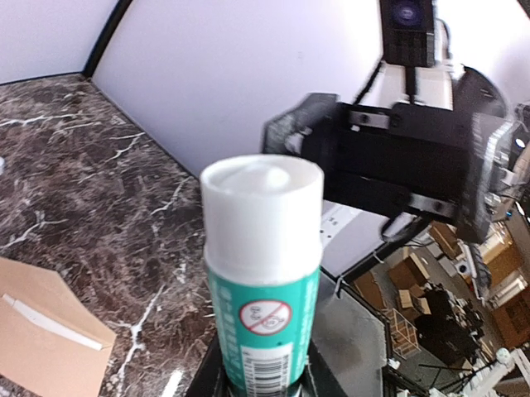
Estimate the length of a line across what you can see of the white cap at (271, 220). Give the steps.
Actual size ≈ 2.1 cm
Opposite edges: (204, 220), (320, 220)
Size in the image = 320 - 204 = 116 px
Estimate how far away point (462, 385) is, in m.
2.05
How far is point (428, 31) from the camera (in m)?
0.12
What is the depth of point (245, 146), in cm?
72.3
